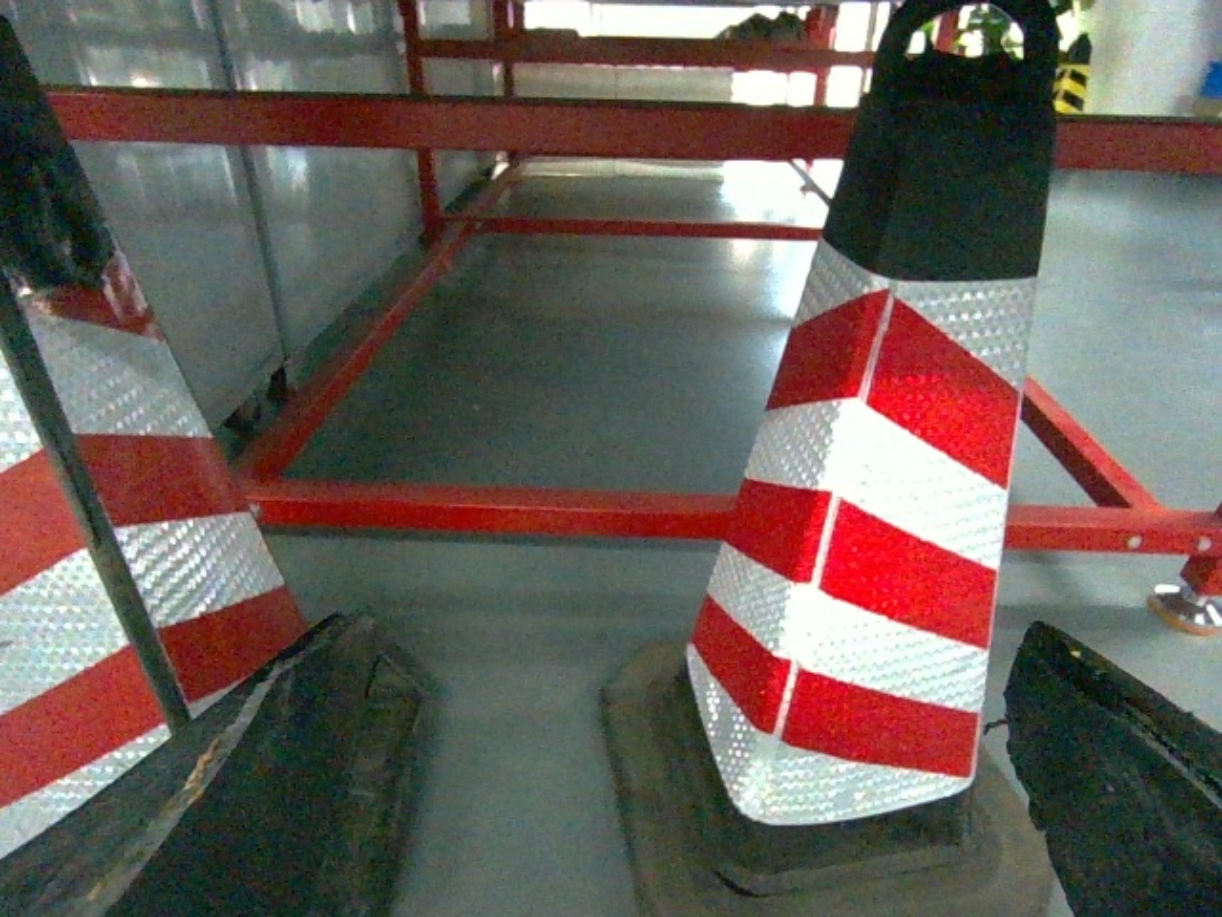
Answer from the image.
[request] How wide does the red strip at pixel (930, 386) measure? I need it in cm.
[reply] about 5.5 centimetres
[request] Range to the red strip at pixel (930, 386)? I need it in cm.
[reply] about 46.0 centimetres
